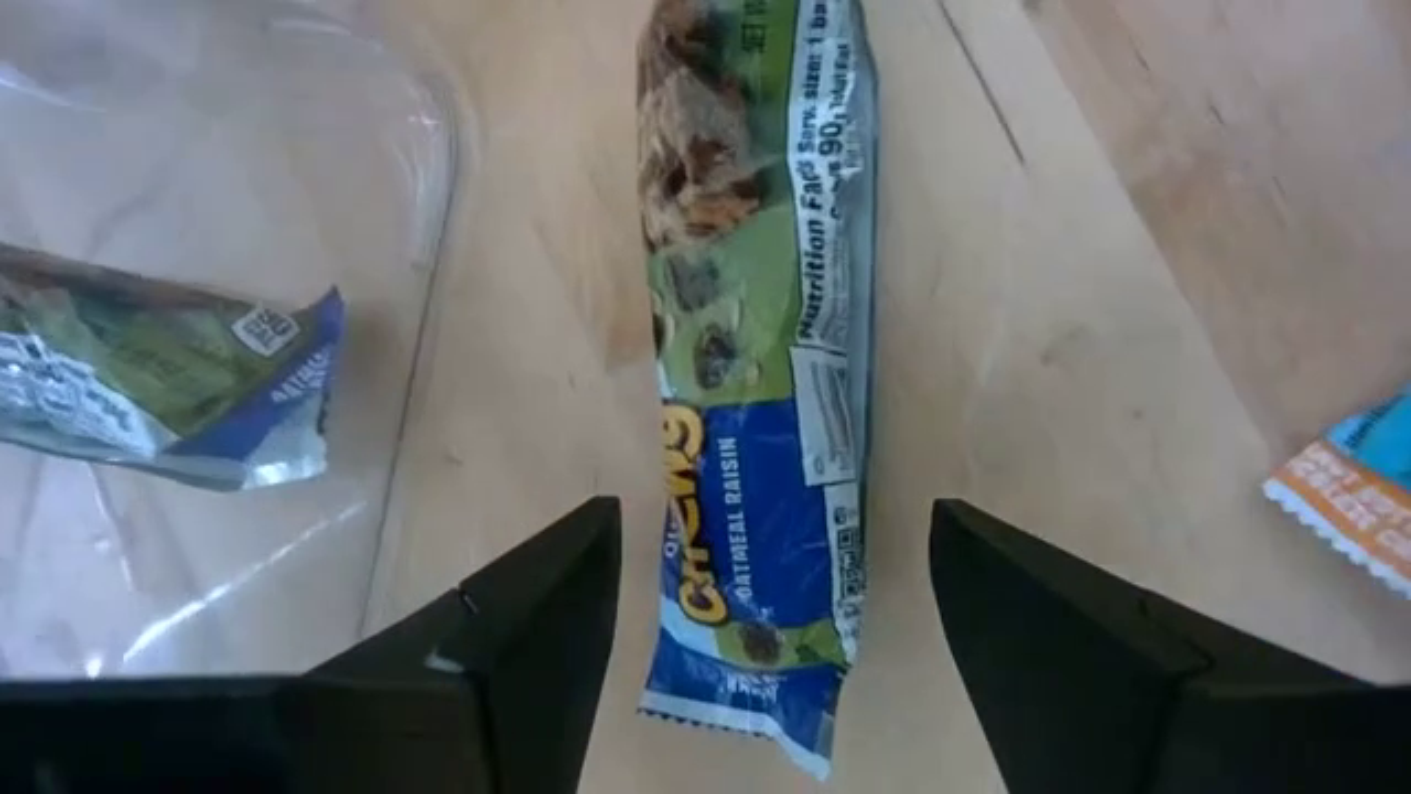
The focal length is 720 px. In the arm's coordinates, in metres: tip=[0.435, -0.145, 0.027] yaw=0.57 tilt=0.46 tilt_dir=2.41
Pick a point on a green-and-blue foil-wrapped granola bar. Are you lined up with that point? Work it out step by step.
Green-and-blue foil-wrapped granola bar: pixel (759, 378)
Going straight down, the gripper lands at: (777, 528)
Error right in the image ≈ -0.002 m
Error up in the image ≈ 0.021 m
Image right, in the arm's axes = (cos(yaw), sin(yaw)) = (cos(0.57), sin(0.57)) = (0.842, 0.540)
Image up, in the arm's axes = (-sin(yaw), cos(yaw)) = (-0.540, 0.842)
Move = error right * image right + error up * image up = -0.002 * (0.842, 0.540) + 0.021 * (-0.540, 0.842) = (-0.013, 0.017) m
New position = tip + move = (0.435, -0.145) + (-0.013, 0.017) = (0.422, -0.128) m
Length of the move = sqrt((-0.013)^2 + 0.017^2) = 0.021 m
Lined up (within 0.02 m)? 0.021 >= 0.02, so no
